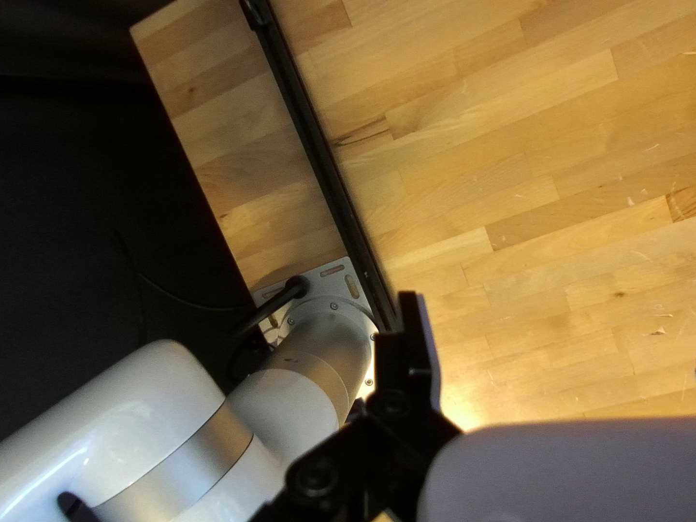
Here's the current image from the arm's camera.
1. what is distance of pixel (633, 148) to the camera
46.3 centimeters from the camera.
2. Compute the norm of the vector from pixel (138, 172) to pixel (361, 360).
I'd say 63.9 centimeters.
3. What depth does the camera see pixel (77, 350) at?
Somewhere near 75.2 centimeters.
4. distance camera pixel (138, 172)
It's roughly 94.9 centimeters from the lens.
